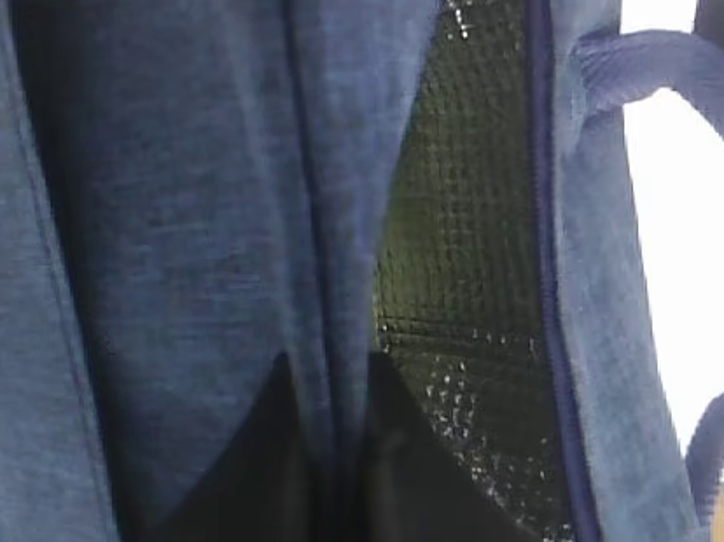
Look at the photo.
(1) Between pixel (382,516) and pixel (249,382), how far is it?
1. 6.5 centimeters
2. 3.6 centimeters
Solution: 2
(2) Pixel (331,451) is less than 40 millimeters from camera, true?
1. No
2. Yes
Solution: 1
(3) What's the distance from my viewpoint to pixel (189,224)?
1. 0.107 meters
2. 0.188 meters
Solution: 1
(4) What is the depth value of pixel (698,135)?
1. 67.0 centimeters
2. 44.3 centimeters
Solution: 2
